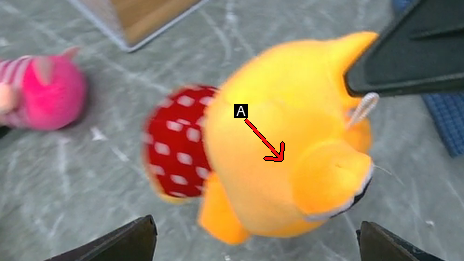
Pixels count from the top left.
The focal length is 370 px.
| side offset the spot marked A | 11 mm to the right. |
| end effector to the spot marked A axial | 36 mm. |
